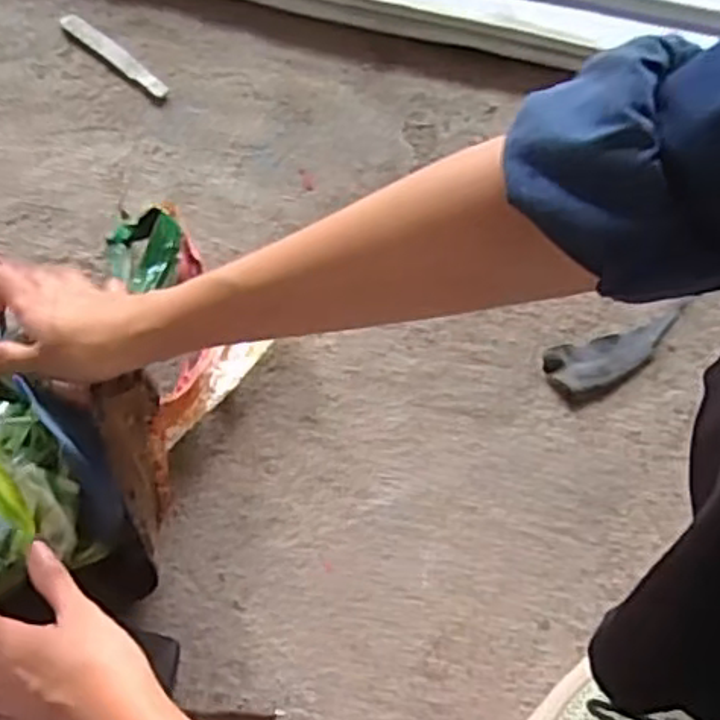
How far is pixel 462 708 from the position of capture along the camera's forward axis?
1.767ft

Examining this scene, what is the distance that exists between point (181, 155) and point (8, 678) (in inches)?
16.65

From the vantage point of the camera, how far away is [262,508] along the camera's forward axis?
1.861 feet

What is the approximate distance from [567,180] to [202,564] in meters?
0.357

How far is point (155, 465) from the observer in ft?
1.642

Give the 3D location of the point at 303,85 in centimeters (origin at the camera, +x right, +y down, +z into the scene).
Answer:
(-5.2, -22.2, 69.0)

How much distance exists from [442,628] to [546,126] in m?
0.352

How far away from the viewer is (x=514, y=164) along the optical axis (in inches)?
12.52

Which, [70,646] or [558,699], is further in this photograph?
[558,699]

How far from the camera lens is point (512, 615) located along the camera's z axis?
1.861 ft

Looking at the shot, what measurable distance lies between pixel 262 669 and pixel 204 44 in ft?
1.604

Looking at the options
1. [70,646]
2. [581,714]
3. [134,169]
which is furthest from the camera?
[134,169]

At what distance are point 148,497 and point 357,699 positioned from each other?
18.3 cm

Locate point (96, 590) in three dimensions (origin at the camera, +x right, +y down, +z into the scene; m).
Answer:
(-0.168, 0.146, 0.508)

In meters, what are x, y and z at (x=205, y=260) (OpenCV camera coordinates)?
(-0.122, -0.076, 0.634)

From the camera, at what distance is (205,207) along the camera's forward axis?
64.6 centimetres

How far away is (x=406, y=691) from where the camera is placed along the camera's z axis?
53.6 cm

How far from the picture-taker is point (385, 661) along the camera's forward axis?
541mm

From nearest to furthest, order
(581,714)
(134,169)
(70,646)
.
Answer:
(70,646)
(581,714)
(134,169)

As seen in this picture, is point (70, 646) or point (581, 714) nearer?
point (70, 646)

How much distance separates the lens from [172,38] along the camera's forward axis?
69.0cm

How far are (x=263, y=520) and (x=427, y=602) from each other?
0.388 feet
